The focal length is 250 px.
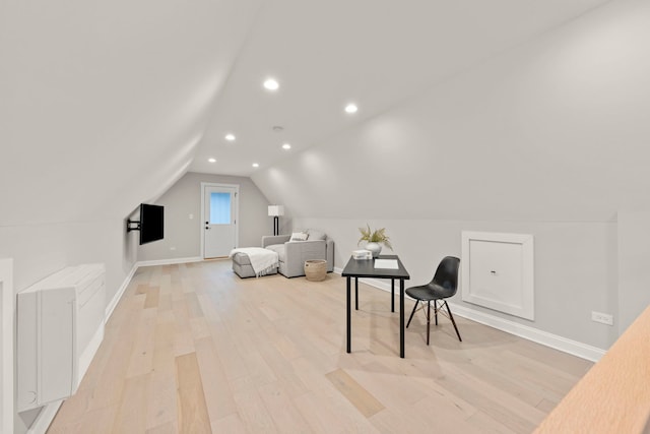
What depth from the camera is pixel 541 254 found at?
232 centimetres

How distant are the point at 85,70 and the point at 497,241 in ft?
10.7

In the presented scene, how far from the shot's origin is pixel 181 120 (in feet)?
7.18

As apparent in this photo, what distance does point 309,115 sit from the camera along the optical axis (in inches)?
114

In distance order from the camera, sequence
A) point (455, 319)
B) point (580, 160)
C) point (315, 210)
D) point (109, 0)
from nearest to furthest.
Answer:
point (109, 0) → point (580, 160) → point (455, 319) → point (315, 210)

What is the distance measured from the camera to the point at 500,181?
2328mm

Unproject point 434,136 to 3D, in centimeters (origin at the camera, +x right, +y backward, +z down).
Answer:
(109, -245, -80)

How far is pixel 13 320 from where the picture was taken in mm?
1174

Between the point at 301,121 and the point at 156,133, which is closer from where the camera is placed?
the point at 156,133

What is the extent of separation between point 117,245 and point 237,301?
6.43 ft

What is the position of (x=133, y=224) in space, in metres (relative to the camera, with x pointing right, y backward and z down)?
(-3.34, -4.29, 0.12)

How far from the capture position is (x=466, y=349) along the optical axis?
2.18 metres

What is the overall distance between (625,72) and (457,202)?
156 cm

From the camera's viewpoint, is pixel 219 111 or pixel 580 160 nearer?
pixel 580 160

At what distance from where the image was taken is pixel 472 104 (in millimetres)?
2049

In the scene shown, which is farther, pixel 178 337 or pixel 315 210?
pixel 315 210

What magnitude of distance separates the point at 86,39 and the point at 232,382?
198 cm

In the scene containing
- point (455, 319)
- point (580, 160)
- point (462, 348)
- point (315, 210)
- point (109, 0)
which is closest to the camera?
point (109, 0)

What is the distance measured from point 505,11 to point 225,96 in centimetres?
238

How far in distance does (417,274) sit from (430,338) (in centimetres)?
124

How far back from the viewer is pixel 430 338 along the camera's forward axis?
2359 millimetres

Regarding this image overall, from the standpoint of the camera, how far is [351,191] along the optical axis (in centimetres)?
407

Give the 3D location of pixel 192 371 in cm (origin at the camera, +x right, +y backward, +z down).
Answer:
(-101, -187, 118)
